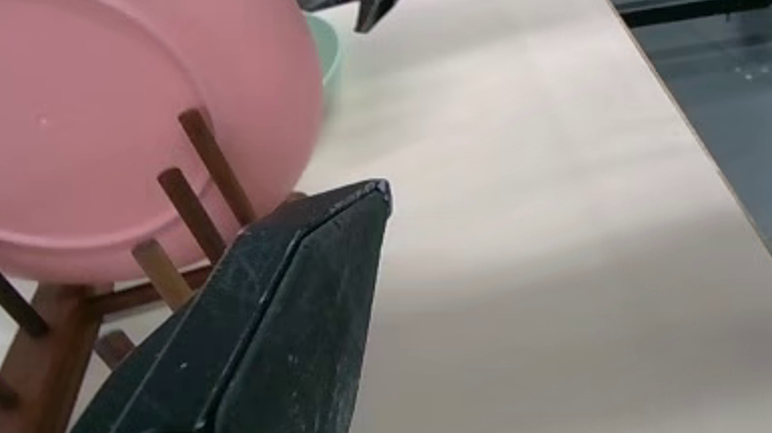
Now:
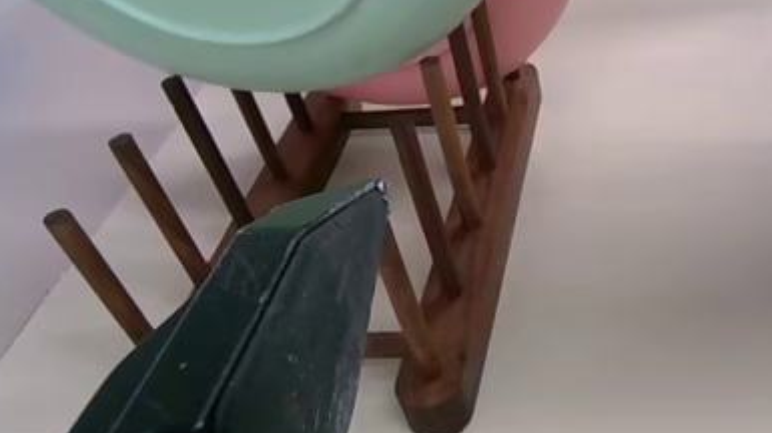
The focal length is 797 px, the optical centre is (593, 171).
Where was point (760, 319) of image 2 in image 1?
[599, 420]
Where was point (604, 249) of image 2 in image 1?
[421, 382]
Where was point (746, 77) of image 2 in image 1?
[538, 149]
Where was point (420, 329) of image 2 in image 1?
out of view
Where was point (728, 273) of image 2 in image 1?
[557, 375]
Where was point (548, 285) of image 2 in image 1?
out of view
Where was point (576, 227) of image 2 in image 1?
[386, 363]
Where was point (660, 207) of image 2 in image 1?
[473, 317]
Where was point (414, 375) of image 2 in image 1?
out of view
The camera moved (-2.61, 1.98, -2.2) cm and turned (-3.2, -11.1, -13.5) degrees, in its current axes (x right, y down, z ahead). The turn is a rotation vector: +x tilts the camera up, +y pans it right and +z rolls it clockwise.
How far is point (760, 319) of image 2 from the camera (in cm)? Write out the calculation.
Same point in image 1: (599, 420)
Lens distortion: small
With the camera's turn undone = (599, 420) rotated by (3.2, 11.1, 13.5) degrees = (699, 388)
Shift in y = 388 - 319 = 69 px
Pixels from centre = 388 - 171 = 217 px
Depth = (focal length × move down - pixels from centre × move ahead) / shift = (797 × 1.98 - 217 × (-2.2)) / 69 = (1578.06 - (-477.4)) / 69 = 2055.46 / 69 = 29.8 cm
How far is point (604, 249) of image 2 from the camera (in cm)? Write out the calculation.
Same point in image 1: (421, 382)
Lens distortion: small
With the camera's turn undone = (421, 382) rotated by (3.2, 11.1, 13.5) degrees = (540, 304)
Shift in x = 540 - 604 = -64 px
Pixels from centre = 540 - 593 = -53 px
Depth = (focal length × move right - pixels from centre × move ahead) / shift = (797 × (-2.61) - (-53) × (-2.2)) / (-64) = (-2080.17 - 116.6) / (-64) = -2196.77 / (-64) = 34.3 cm
